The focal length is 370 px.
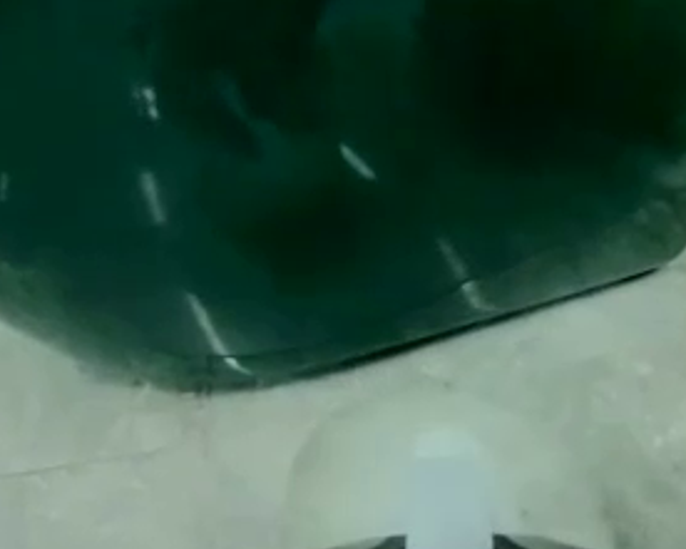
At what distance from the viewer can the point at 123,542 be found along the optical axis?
18.0 cm

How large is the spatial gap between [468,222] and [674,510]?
0.741ft

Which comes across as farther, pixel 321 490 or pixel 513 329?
pixel 513 329

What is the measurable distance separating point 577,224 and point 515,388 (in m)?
0.136

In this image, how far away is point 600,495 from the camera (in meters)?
0.163

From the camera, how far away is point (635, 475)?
16.8 cm

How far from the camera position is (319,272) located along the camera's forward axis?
215 mm

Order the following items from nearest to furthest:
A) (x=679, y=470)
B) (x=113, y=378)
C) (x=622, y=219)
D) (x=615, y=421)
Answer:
(x=679, y=470), (x=615, y=421), (x=622, y=219), (x=113, y=378)

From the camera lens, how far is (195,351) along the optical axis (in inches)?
9.40

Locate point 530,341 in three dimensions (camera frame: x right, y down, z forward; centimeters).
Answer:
(16.3, 5.6, 29.8)

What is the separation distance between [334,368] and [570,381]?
19.1 centimetres

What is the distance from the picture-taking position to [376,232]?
20.6cm

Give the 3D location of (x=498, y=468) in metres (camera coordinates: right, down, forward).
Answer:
(0.093, 0.119, 0.196)

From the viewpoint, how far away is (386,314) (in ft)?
0.840

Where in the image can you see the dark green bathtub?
[264,38]

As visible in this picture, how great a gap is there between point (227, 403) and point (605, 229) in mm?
329

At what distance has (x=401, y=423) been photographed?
23.8 cm

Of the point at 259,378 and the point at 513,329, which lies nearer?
the point at 259,378
